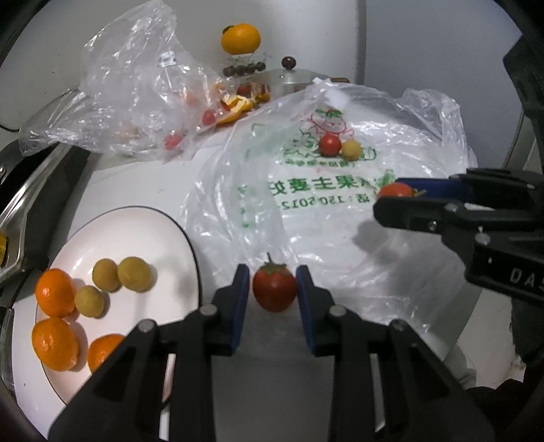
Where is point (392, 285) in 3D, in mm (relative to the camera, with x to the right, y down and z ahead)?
(86, 47, 124)

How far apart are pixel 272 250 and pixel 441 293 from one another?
138 millimetres

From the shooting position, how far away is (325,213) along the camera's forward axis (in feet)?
0.588

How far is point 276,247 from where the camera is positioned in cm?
15.1

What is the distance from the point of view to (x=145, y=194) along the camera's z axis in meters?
0.218

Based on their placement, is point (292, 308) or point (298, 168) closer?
point (292, 308)

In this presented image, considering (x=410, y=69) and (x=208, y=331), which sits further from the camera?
(x=410, y=69)

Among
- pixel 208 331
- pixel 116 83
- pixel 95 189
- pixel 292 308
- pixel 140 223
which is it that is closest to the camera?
pixel 208 331

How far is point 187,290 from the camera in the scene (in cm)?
11.5

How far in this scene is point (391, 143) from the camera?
0.745 feet

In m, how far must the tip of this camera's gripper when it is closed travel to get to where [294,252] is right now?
0.030

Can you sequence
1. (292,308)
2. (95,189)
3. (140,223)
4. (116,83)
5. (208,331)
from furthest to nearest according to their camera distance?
1. (95,189)
2. (116,83)
3. (140,223)
4. (292,308)
5. (208,331)

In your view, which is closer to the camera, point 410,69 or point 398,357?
point 398,357

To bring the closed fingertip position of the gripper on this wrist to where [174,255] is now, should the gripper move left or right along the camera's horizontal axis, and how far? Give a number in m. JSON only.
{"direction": "left", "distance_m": 0.066}

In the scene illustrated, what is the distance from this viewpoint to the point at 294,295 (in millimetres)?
109

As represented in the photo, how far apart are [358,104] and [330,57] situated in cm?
60.0

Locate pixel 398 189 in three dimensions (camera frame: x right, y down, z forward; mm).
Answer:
(78, -18, 108)

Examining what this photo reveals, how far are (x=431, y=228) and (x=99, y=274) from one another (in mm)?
211

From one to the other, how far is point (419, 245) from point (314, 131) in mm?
187

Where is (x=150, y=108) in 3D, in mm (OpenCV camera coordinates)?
(-170, -158, 229)

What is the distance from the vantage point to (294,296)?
10.9 centimetres

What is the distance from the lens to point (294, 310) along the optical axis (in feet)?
0.389

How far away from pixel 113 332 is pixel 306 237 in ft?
0.552

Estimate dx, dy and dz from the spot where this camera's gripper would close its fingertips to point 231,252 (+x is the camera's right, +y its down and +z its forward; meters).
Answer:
(-0.028, -0.012, 0.016)

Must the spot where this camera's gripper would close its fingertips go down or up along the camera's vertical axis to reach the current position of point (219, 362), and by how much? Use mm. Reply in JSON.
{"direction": "down", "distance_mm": 51}

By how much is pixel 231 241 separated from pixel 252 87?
0.323 metres

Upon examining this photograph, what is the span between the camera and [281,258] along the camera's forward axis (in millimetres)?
144
